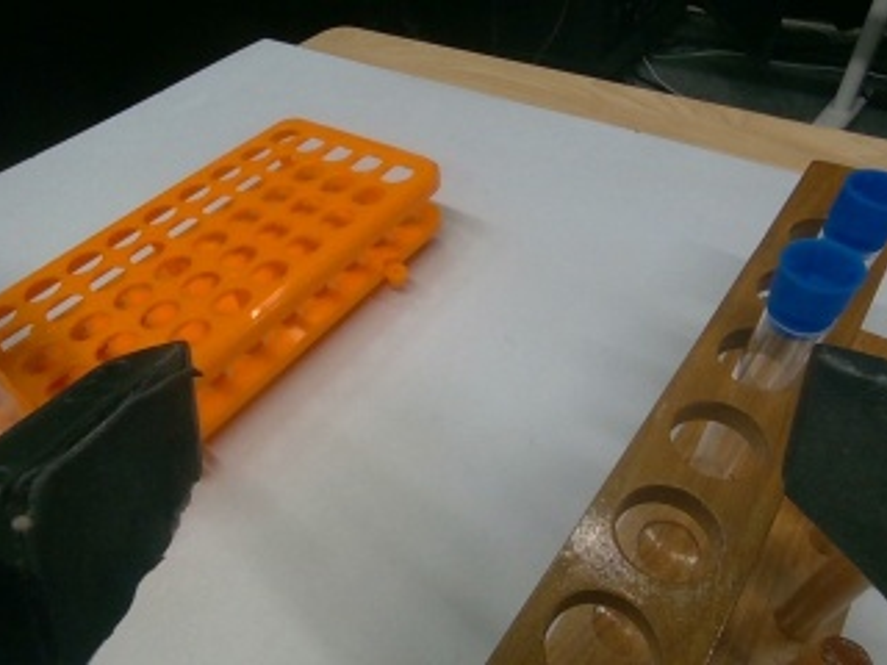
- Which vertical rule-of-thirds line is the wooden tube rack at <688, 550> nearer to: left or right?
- Right
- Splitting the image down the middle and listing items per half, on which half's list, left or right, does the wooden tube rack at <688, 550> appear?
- Right
